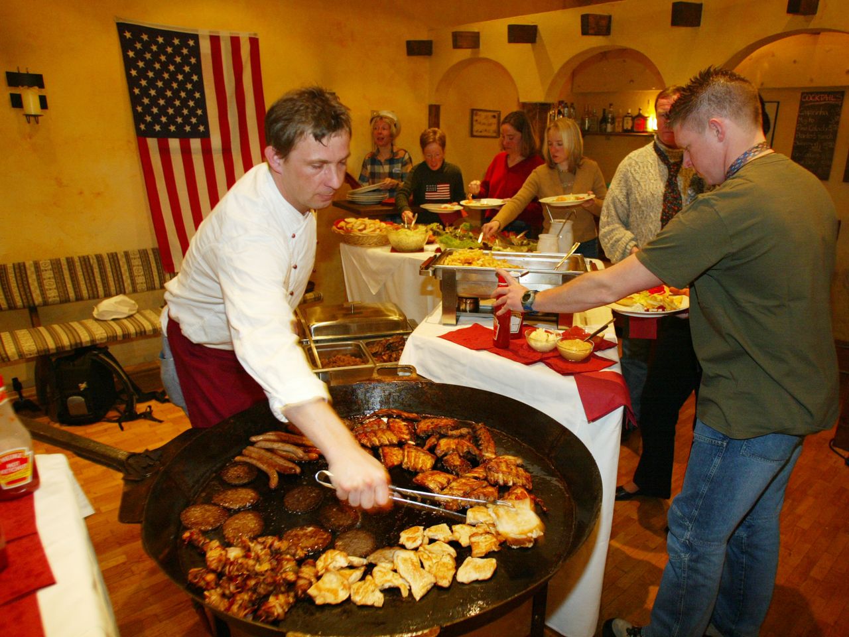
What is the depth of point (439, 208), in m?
4.789
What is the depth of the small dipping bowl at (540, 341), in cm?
233.8
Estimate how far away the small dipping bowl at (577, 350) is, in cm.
224.2
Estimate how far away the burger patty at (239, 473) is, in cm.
178.6
